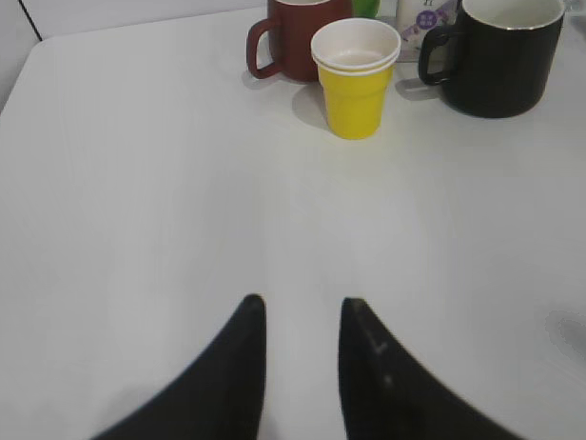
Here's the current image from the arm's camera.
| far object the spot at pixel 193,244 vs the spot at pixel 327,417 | spot at pixel 193,244 |
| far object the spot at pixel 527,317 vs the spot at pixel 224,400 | spot at pixel 527,317 |
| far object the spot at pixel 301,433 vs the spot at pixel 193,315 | spot at pixel 193,315 |
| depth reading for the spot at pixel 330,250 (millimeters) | 346 |
